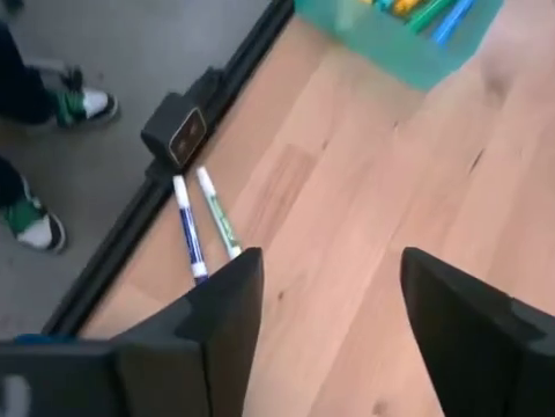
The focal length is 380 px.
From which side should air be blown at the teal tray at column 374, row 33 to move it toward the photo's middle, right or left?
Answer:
right
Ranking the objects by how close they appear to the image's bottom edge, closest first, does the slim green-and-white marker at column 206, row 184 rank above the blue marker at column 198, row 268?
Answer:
no
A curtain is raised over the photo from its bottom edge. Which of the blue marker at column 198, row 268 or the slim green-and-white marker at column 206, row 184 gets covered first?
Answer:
the blue marker
